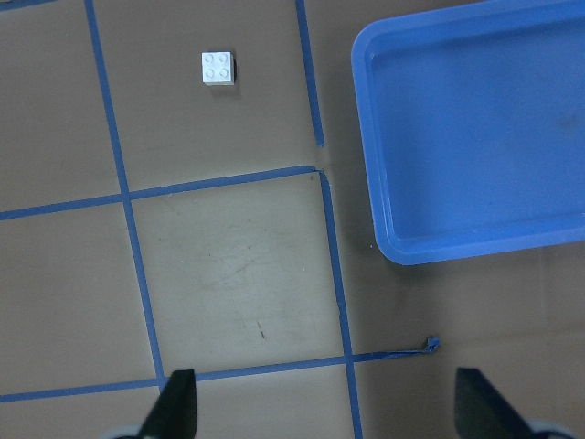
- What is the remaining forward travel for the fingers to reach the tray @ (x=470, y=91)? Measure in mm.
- 335 mm
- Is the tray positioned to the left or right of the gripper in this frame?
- Right
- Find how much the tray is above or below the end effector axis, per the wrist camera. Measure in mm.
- Up: 169 mm
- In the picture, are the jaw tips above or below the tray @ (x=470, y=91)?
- Below
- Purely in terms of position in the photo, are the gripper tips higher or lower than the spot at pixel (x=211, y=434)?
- Higher
